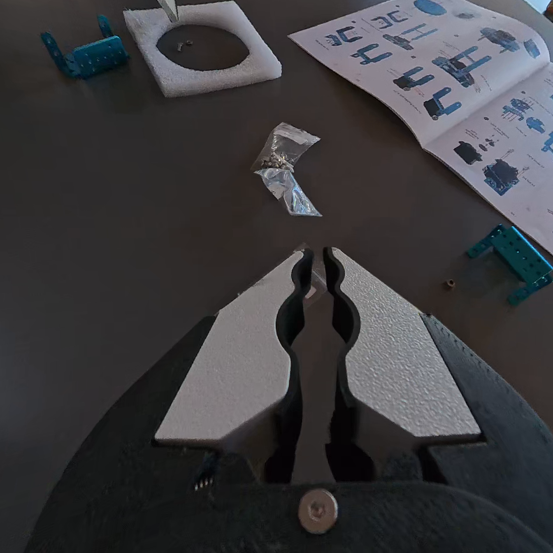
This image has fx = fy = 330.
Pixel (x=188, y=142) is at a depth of 29.8 centimeters.
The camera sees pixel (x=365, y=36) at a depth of 38.5 centimeters.
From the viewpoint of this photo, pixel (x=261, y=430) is 6.8 centimeters away.
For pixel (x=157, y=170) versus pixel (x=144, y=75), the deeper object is pixel (x=144, y=75).
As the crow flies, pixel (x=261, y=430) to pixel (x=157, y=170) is 25.9 centimeters.
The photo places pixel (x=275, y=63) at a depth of 33.4 centimeters.
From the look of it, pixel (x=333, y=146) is 30.5 centimeters from the camera.
